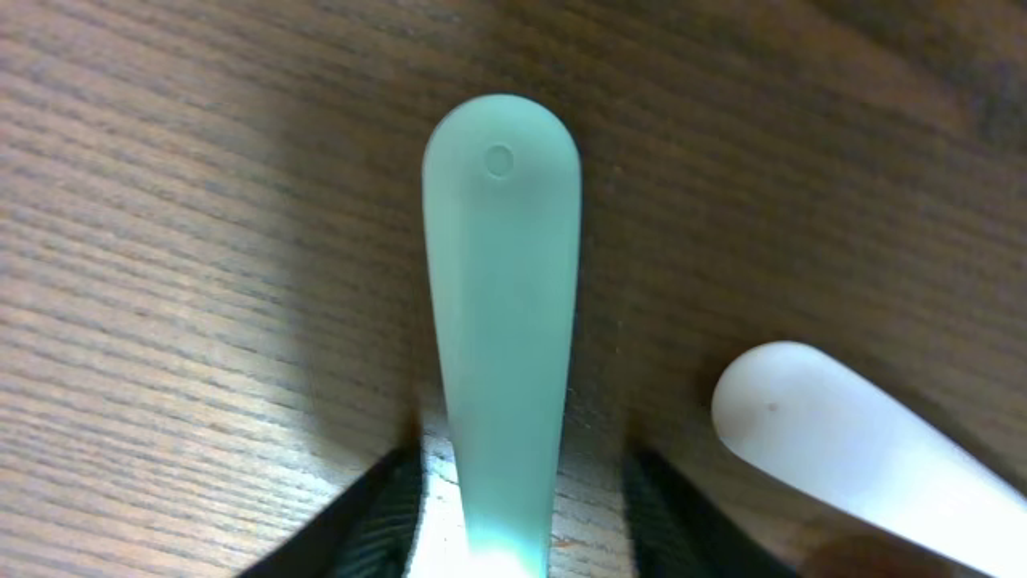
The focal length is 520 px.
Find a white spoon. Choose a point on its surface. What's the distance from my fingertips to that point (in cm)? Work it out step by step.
Where the fingertips would meet: pixel (512, 474), depth: about 9.5 cm
White spoon: pixel (807, 419), depth: about 8.7 cm
Forward = object depth - fingertip depth = 8.7 - 9.5 = -0.8 cm
Right of the fingertips: about 5.0 cm
Down from the fingertips: about -1.2 cm
Total distance = sqrt(forward^2 + right^2 + down^2) = sqrt((-0.8)^2 + 5.0^2 + (-1.2)^2) = 5.2 cm
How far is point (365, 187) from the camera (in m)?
0.08
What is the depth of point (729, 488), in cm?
9.7
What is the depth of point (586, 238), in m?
0.08
